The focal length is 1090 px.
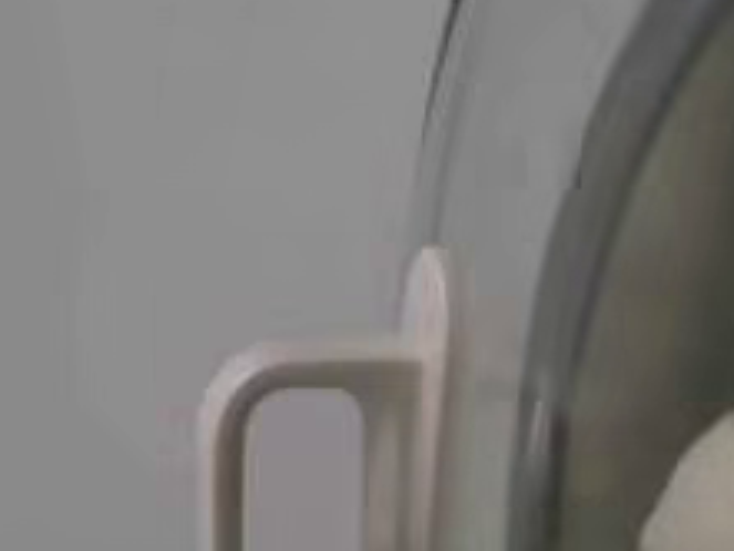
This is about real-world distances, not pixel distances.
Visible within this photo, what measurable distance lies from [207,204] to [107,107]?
2.66 inches

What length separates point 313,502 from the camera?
21.43 inches

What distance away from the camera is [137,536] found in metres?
0.525

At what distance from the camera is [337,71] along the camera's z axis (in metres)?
0.551

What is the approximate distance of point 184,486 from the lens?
0.530 m

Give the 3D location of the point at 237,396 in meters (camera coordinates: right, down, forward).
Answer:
(-0.028, 0.026, 0.229)

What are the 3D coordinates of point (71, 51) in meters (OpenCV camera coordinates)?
(-0.145, -0.110, 0.529)

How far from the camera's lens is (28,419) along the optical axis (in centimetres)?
51.7

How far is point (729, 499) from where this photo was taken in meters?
0.288

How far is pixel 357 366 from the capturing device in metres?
0.235

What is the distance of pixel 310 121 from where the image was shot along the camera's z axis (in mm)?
548

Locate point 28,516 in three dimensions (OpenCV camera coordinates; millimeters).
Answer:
(-168, 119, 515)

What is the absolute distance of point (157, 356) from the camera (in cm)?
53.0
